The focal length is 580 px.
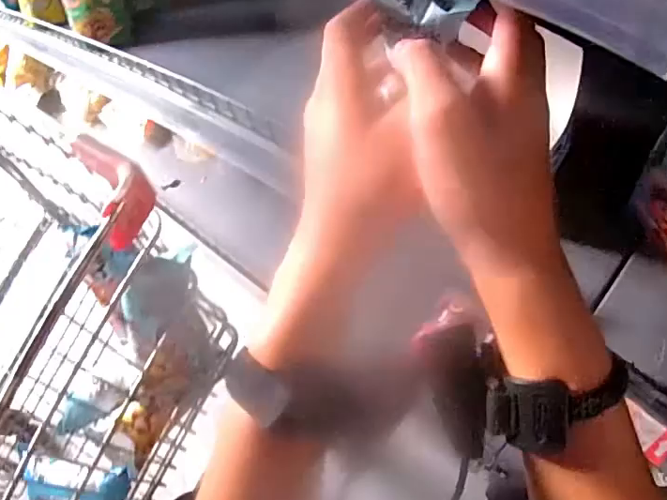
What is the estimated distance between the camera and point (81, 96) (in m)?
1.166

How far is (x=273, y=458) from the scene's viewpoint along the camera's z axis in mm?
253

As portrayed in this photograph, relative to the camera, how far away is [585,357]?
242 millimetres

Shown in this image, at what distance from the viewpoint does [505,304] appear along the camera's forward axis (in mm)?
243

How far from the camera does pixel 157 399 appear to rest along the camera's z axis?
0.515 metres

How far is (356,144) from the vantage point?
0.279 meters

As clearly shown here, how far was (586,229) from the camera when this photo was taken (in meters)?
0.454

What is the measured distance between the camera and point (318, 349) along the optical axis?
258mm
